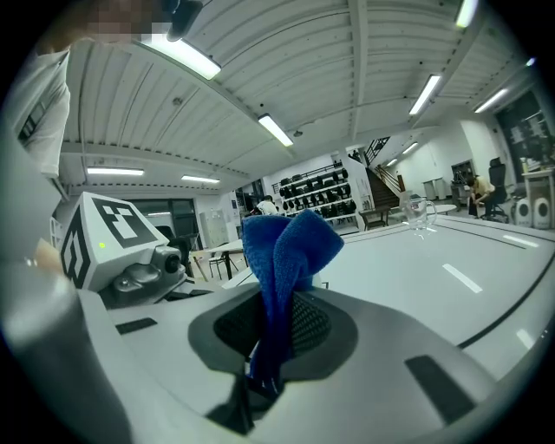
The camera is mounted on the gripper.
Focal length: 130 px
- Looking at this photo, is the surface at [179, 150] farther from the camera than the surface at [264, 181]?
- no
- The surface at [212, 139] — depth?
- 7.5 feet
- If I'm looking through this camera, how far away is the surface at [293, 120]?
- 7.6 feet
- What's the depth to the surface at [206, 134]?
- 6.9 feet
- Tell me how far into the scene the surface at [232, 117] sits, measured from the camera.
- 6.1 feet
